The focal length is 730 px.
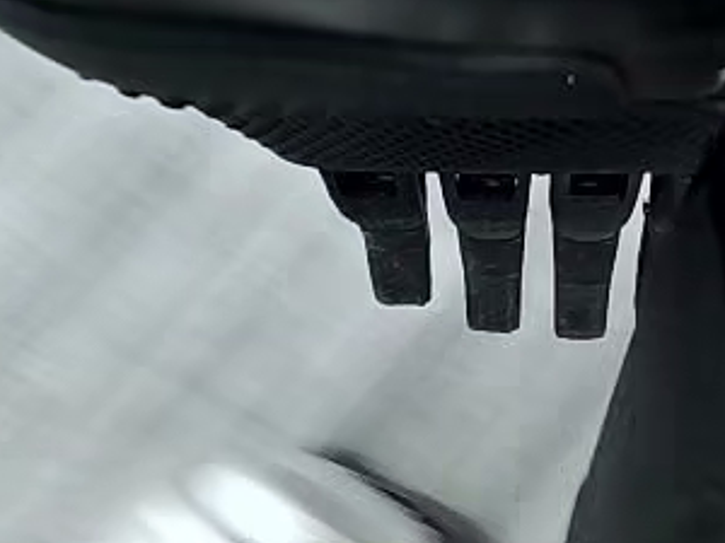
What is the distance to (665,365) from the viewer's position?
64 millimetres

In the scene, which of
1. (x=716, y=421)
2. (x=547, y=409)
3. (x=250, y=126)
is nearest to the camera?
(x=716, y=421)

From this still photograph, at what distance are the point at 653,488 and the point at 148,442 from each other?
0.54 m

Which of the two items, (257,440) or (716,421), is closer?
(716,421)

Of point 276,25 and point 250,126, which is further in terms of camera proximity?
point 250,126

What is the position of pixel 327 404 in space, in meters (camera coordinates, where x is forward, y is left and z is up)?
(0.562, 0.024, -0.098)

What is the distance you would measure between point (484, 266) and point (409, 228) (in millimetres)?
30

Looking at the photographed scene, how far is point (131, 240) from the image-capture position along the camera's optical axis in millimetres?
584

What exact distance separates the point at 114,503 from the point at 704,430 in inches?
22.27

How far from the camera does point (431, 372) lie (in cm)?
56.0

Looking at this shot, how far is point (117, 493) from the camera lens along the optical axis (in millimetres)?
568

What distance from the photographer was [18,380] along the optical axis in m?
0.58

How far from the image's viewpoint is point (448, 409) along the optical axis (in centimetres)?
55.7

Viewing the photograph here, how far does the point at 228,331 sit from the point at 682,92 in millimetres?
532

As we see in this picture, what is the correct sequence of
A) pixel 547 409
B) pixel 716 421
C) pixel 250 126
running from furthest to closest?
pixel 547 409 → pixel 250 126 → pixel 716 421

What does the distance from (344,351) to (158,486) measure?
0.513 feet

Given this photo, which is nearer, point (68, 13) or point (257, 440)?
point (68, 13)

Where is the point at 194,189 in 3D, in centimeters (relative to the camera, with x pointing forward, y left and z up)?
(58.4, 11.6, 5.9)

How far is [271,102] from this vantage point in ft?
0.23

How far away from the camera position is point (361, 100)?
0.07 m

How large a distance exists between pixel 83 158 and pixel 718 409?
585 mm

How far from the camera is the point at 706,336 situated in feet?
0.19

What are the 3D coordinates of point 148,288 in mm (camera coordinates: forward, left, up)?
(580, 146, -13)
